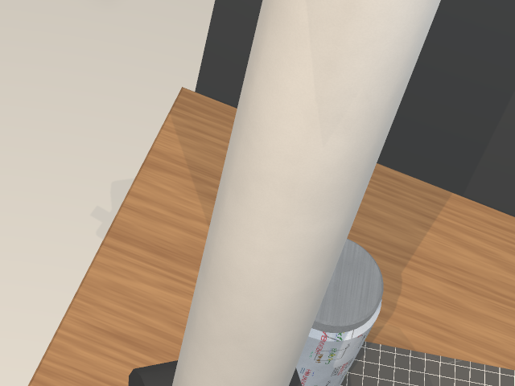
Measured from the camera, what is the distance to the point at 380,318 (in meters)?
1.08

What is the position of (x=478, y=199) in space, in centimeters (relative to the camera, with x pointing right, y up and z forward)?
(24.3, -0.7, 135.4)

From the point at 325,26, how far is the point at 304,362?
1.702 feet

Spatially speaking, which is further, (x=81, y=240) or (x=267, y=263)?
(x=81, y=240)

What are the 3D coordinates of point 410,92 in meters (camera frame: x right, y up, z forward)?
(0.157, 0.104, 1.260)

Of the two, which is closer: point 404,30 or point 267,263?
point 404,30

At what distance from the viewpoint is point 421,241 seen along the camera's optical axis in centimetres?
113.3

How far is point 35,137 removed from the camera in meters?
1.99

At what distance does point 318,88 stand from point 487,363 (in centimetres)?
63.9

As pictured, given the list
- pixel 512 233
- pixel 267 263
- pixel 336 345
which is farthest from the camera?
pixel 512 233

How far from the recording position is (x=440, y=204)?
1.16m

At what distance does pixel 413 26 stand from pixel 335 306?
465 mm

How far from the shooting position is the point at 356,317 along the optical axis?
2.975 feet

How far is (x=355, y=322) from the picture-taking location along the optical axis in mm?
906

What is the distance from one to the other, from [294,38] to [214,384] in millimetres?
277

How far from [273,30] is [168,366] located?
1.145ft

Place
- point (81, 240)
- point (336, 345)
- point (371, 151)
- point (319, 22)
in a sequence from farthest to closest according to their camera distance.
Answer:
1. point (81, 240)
2. point (336, 345)
3. point (371, 151)
4. point (319, 22)

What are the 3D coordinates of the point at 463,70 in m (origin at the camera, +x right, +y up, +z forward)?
(0.203, 0.121, 1.212)

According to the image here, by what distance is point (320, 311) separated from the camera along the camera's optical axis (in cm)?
90.4

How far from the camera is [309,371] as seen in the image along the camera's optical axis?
0.96 meters

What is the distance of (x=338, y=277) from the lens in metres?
0.92

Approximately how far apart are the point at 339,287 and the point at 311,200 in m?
0.38

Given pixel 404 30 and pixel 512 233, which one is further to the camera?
pixel 512 233
